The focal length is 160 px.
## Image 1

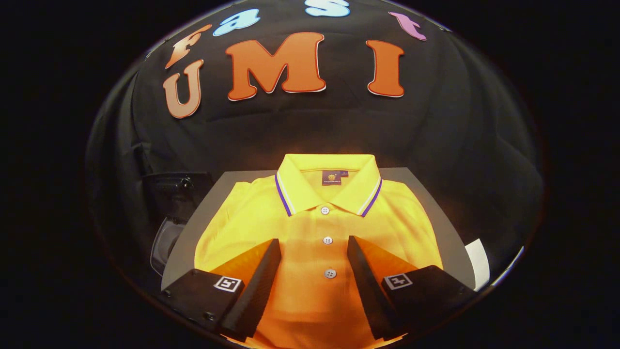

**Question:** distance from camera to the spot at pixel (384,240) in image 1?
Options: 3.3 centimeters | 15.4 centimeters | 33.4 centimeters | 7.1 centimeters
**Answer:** 15.4 centimeters

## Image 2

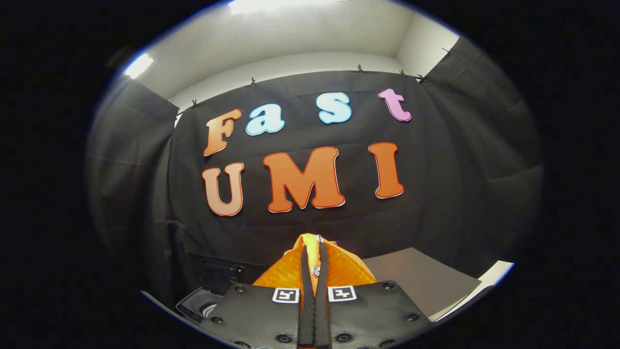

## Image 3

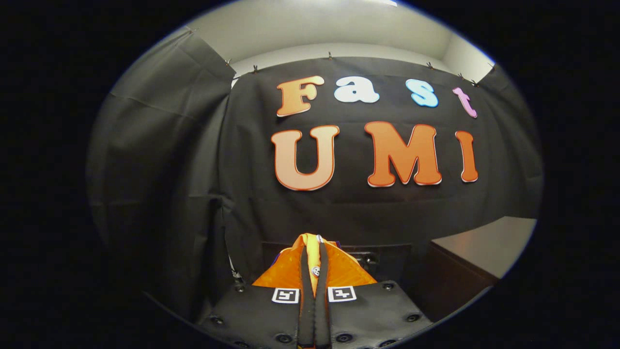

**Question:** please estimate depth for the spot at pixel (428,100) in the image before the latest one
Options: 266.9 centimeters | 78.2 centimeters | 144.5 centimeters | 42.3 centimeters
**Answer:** 78.2 centimeters

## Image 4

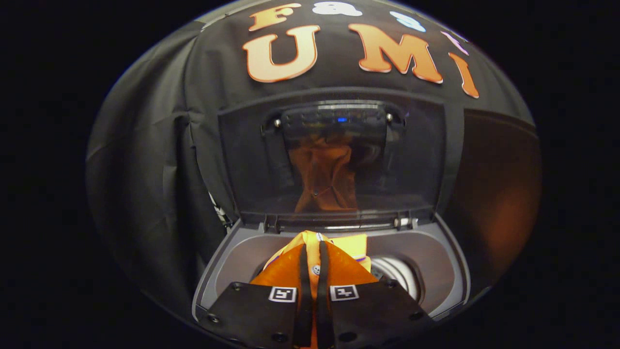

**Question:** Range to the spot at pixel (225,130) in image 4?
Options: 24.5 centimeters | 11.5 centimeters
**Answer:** 24.5 centimeters

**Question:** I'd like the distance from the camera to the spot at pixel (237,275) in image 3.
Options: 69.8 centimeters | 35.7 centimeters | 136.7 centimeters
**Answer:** 69.8 centimeters

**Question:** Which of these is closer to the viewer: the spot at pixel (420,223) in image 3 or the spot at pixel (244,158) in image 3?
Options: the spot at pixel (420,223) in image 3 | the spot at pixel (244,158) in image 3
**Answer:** the spot at pixel (420,223) in image 3

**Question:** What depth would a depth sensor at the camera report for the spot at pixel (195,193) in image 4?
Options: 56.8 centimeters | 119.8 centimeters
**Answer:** 56.8 centimeters

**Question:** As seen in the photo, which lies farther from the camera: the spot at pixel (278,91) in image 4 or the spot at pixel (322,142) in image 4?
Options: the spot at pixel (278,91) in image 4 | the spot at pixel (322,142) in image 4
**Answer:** the spot at pixel (278,91) in image 4

